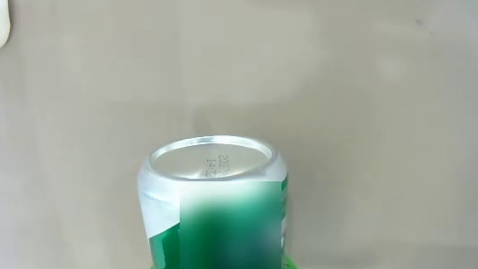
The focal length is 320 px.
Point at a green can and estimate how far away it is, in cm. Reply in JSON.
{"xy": [213, 191], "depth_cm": 9.3}
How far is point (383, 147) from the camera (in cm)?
13.6
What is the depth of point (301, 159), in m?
0.149
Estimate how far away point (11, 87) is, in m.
0.168
